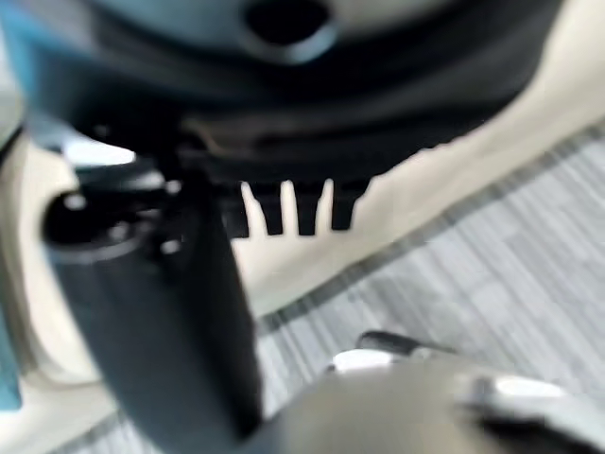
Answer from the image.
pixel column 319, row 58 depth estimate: 4.6 centimeters.
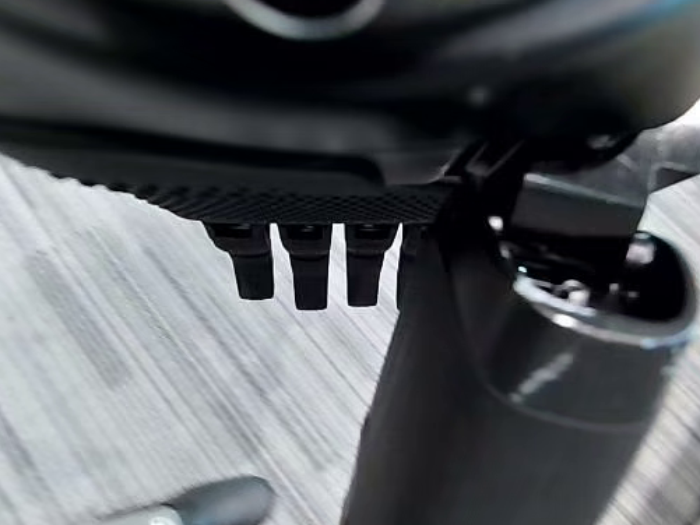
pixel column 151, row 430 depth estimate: 55.9 centimeters.
